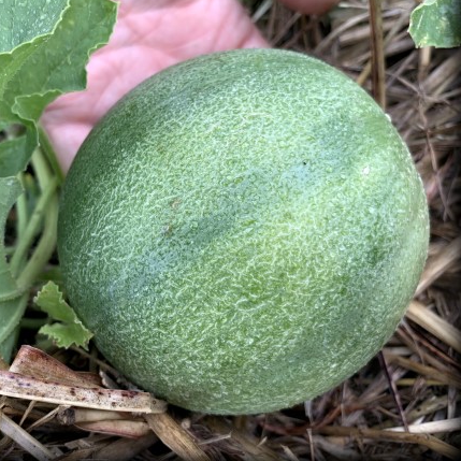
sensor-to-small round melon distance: 339 mm.
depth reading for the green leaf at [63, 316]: 385 mm.
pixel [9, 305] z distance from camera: 397 mm.
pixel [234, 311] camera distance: 341 mm.
